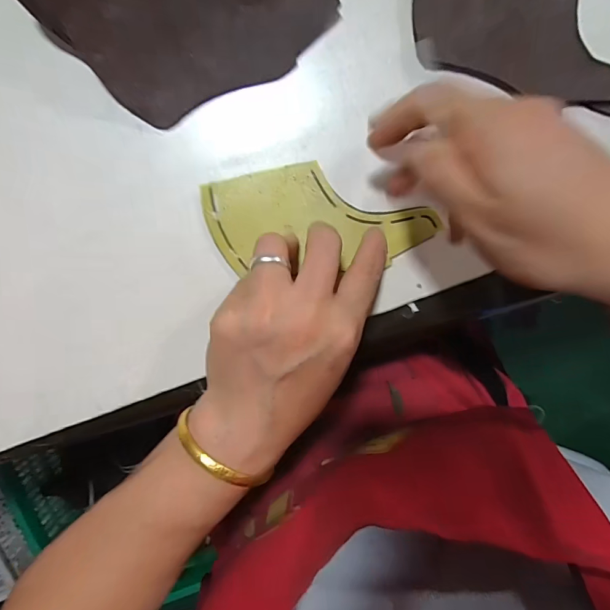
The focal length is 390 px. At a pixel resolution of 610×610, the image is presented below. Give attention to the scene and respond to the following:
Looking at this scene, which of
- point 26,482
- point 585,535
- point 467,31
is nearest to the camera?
point 585,535

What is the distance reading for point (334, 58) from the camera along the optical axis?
0.25m

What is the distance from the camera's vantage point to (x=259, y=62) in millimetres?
246

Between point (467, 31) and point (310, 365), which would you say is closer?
point (310, 365)

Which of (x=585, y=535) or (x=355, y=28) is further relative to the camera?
(x=355, y=28)

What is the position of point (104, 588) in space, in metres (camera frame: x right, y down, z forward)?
(-0.113, 0.160, 0.218)

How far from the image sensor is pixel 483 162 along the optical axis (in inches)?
6.40

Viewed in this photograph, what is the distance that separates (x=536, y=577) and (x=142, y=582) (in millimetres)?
201

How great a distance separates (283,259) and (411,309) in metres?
0.11

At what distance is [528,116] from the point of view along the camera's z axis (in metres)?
0.16

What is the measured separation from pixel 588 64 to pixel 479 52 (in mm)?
68

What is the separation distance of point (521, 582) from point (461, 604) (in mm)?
26

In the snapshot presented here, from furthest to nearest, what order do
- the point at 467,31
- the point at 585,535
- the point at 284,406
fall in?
the point at 467,31, the point at 284,406, the point at 585,535

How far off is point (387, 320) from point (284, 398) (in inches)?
4.02

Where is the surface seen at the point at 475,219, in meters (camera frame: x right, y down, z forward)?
(0.074, -0.037, 0.168)

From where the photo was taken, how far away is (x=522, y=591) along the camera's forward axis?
157 millimetres

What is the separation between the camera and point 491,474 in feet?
0.58

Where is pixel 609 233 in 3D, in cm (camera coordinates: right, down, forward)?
(11.9, -2.8, 15.2)

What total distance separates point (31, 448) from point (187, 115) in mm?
268

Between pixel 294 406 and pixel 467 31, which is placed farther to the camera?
pixel 467 31

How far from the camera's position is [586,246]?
153mm

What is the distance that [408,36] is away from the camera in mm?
245

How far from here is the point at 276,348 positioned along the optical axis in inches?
7.62
